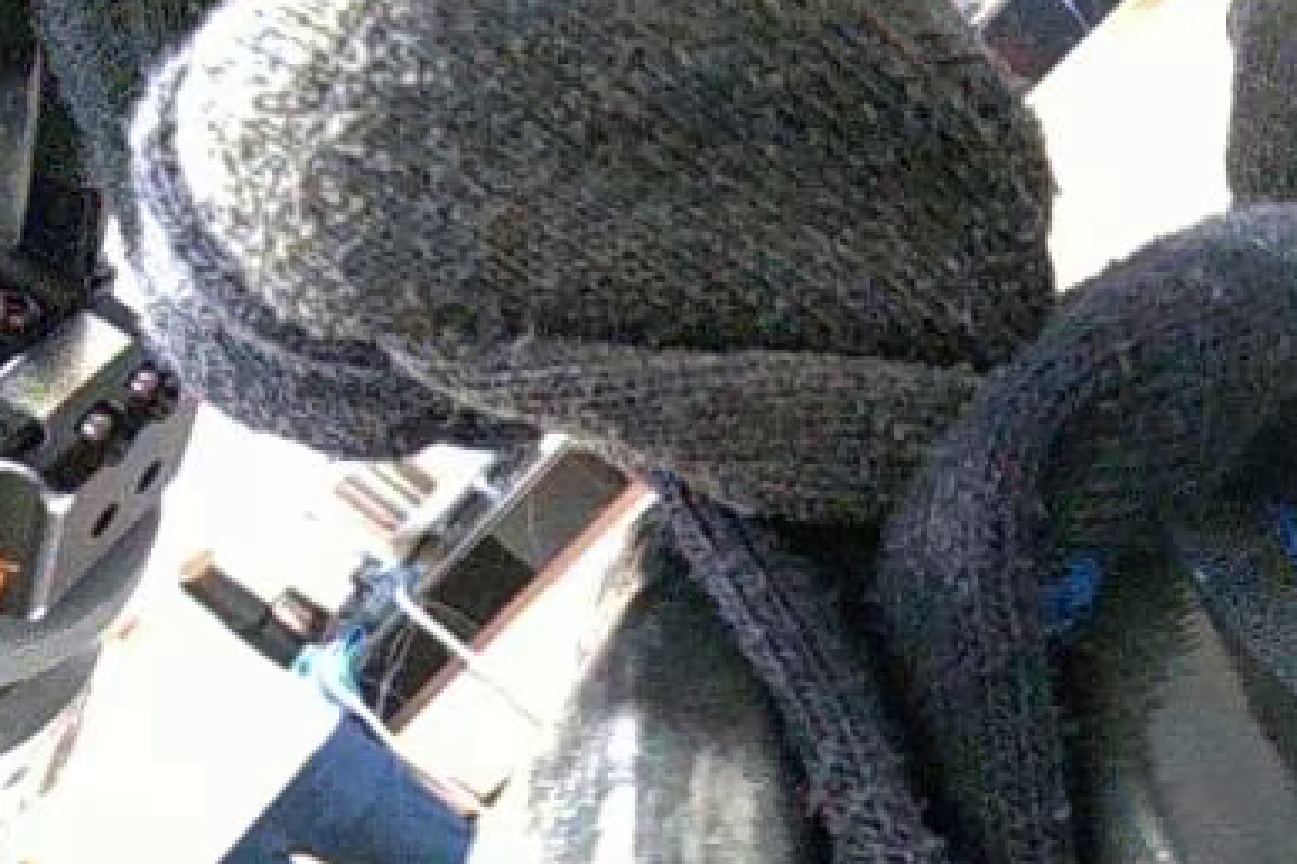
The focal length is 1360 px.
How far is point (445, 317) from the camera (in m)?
0.06
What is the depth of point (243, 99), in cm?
6.2
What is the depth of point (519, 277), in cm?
6.3
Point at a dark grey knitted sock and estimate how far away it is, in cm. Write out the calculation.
Pixel: (710, 230)
Edges: (218, 9), (1042, 311)
Size in pixels = sqrt((1042 - 218)^2 + (311 - 9)^2) = 878 px
Physical size: about 4.2 cm
Depth = focal length * physical size / size in pixels = 1360 * 4.2 / 878 = 6.5 cm
